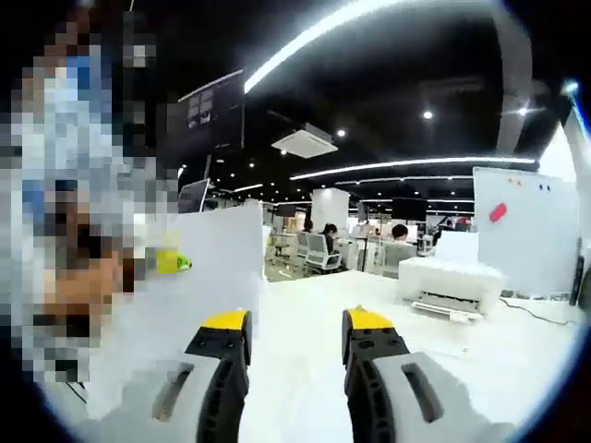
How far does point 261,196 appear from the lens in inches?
214.54

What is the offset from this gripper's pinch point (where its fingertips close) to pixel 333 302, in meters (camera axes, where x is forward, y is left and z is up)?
(0.471, -0.115, -0.202)

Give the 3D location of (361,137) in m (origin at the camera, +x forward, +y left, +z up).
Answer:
(3.280, -1.250, 1.665)

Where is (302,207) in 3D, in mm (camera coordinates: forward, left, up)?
(5547, -191, 497)

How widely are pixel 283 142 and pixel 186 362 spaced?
12.041 ft

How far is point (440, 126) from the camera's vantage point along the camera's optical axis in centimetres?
227.8

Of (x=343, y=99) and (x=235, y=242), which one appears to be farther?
(x=343, y=99)

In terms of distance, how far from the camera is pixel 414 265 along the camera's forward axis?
1.872ft

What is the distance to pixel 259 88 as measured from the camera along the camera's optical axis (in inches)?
88.18

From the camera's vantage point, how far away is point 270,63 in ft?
4.732

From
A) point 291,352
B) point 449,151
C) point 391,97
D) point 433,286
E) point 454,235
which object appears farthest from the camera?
point 449,151

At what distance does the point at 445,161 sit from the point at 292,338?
14.132 feet

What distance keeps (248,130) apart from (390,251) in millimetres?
3293

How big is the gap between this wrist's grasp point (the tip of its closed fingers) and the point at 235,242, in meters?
0.106

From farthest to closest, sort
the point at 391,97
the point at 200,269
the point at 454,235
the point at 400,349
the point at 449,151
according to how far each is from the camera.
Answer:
the point at 449,151 > the point at 391,97 > the point at 454,235 > the point at 200,269 > the point at 400,349

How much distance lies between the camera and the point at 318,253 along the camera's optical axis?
10.504 ft

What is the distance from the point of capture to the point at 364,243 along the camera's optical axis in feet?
12.275

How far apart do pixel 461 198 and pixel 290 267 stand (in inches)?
239.42

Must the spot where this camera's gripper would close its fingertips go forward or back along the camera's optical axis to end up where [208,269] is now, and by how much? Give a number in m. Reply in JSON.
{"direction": "forward", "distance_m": 0.066}

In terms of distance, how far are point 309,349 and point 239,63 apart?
2.706 meters

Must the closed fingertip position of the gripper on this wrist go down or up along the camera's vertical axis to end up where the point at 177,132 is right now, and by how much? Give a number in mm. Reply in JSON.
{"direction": "up", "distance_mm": 510}

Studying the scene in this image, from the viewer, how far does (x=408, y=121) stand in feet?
8.065

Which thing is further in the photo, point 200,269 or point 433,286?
point 433,286

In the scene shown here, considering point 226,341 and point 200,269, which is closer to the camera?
point 226,341

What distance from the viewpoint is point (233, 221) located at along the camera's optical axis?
0.198 meters

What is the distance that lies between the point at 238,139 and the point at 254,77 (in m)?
1.694

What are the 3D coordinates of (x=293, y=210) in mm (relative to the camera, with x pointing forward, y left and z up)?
(5331, 70, 375)
